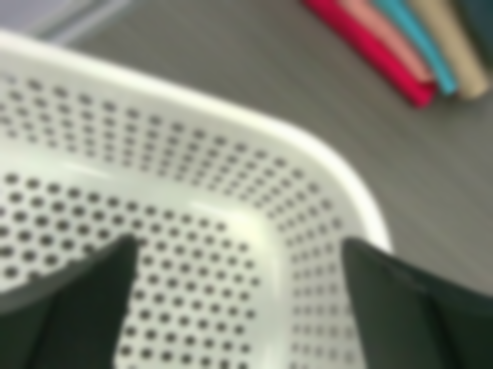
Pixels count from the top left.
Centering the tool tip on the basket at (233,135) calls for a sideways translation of 0.6 cm to the left.
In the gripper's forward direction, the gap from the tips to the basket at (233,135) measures 6.1 cm.
